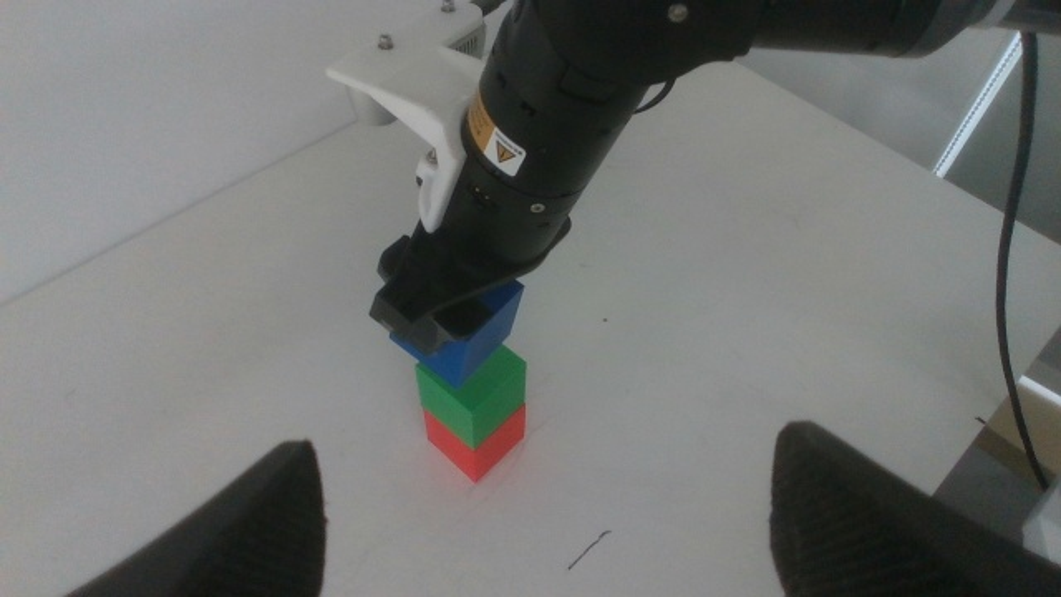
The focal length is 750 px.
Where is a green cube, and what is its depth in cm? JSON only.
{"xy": [473, 407], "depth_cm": 45.1}
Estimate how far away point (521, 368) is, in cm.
46.9
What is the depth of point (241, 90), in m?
0.651
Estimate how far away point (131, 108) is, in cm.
59.0
